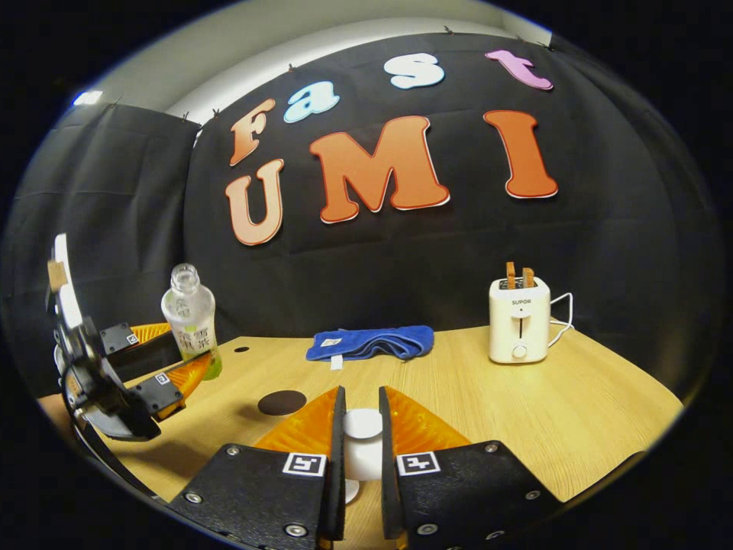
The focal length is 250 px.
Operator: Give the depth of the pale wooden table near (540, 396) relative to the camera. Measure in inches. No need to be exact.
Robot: 10 inches.
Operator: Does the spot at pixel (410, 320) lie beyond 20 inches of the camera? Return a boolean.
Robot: True
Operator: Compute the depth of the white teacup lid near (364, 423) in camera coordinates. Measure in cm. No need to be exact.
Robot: 10 centimetres.
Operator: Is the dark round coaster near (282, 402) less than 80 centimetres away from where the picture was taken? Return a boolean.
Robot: True
